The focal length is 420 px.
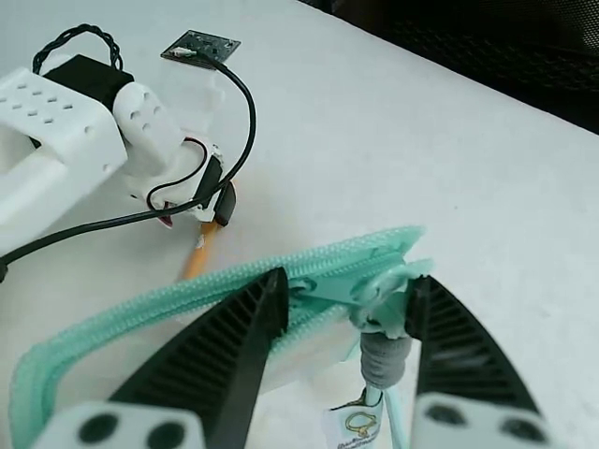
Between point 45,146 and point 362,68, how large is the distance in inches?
11.99

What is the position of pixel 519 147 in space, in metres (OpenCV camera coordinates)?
(0.185, -0.068, 0.370)

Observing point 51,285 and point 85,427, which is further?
point 51,285

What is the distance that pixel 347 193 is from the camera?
354mm

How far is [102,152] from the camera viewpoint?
0.217 m

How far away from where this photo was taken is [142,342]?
30.1 cm

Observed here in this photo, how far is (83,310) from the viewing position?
31.7 centimetres

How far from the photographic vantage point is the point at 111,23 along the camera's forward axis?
43.4cm

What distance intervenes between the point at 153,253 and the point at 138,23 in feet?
0.849

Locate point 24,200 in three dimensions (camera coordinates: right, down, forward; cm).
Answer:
(-12.6, -1.1, 18.8)

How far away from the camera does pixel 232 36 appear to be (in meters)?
0.433

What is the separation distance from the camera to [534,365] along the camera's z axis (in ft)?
1.007

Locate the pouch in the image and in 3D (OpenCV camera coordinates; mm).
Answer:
[140,313], at (-53, 28, 135)

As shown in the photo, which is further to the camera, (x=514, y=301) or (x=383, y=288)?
(x=514, y=301)

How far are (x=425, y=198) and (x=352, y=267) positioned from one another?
0.228 m

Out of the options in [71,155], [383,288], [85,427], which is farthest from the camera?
[71,155]

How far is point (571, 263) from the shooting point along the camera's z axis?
0.334 meters

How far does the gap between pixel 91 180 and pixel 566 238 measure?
1.127 ft
